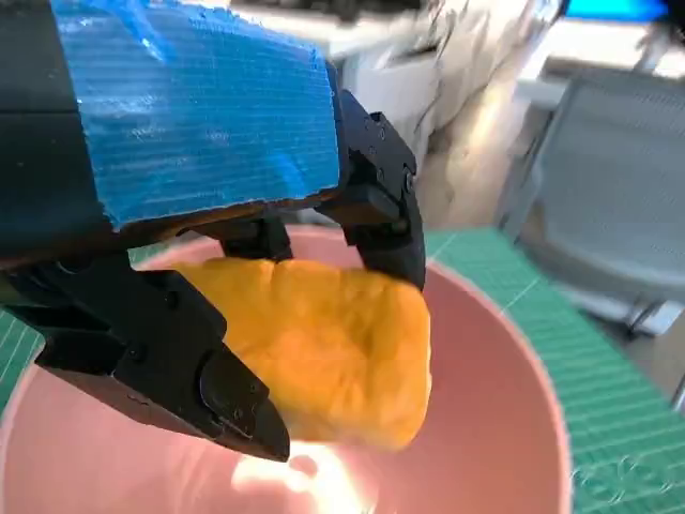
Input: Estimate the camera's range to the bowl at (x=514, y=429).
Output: around 18.2 centimeters
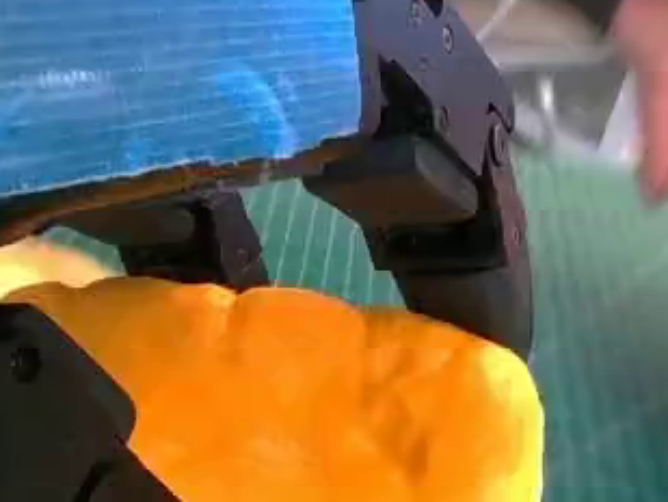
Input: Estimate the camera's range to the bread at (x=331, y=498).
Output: around 11.1 centimeters
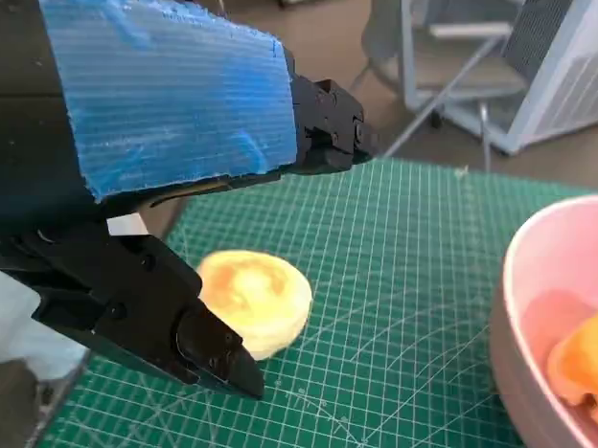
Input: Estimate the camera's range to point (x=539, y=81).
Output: around 124.6 centimeters
